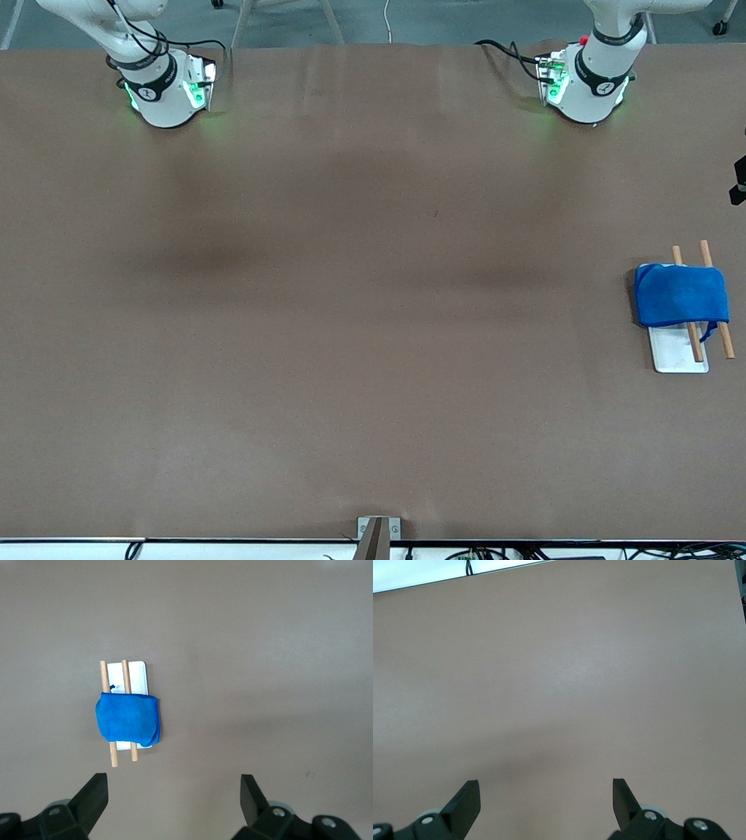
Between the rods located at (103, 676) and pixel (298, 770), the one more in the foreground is the rods located at (103, 676).
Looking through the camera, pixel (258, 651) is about 62.6 cm away.
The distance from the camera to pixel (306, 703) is 64.5 cm.
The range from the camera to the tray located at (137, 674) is 61.6 cm.
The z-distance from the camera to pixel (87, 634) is 60.9 cm.
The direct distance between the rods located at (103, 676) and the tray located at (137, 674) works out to 13.5 cm.
